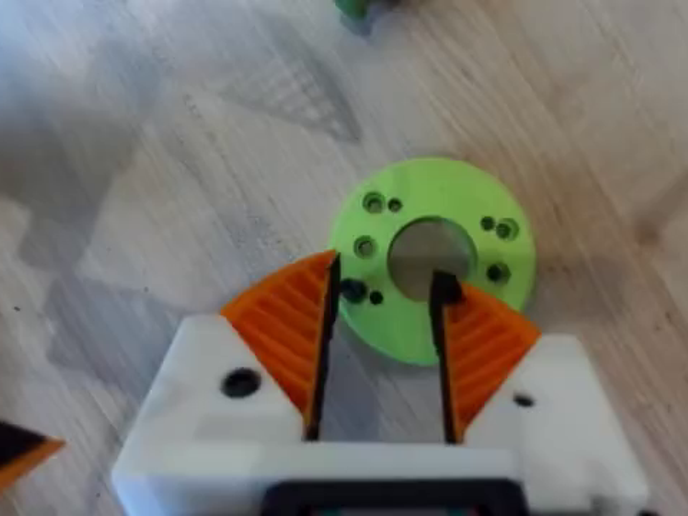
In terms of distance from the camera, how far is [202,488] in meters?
0.115

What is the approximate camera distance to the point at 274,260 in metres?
0.241

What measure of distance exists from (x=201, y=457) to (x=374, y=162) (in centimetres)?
15.5

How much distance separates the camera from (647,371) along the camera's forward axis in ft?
0.756

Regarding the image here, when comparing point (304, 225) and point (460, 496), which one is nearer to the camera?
point (460, 496)

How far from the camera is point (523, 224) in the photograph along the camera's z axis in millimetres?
203

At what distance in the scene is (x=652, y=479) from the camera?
0.230m

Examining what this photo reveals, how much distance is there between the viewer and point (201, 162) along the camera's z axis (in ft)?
0.797

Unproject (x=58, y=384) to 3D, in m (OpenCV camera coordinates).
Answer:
(-0.128, 0.057, 0.246)

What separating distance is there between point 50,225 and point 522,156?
21.7cm

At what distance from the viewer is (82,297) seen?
0.806 ft

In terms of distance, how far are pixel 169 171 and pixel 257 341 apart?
11.7cm

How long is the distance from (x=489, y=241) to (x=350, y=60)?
10.6 cm

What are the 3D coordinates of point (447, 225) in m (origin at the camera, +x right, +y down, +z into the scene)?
(0.042, -0.013, 0.210)

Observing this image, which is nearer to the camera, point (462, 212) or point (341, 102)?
point (462, 212)

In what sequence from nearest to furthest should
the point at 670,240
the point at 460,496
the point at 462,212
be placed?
the point at 460,496, the point at 462,212, the point at 670,240

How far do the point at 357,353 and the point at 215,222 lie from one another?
0.088 metres

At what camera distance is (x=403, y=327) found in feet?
0.679

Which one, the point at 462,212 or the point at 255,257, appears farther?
the point at 255,257

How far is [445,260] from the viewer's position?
212 mm

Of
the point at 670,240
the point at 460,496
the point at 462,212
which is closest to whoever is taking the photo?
the point at 460,496

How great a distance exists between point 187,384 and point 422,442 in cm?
13.0

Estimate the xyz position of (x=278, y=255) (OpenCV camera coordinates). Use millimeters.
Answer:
(-29, -1, 241)
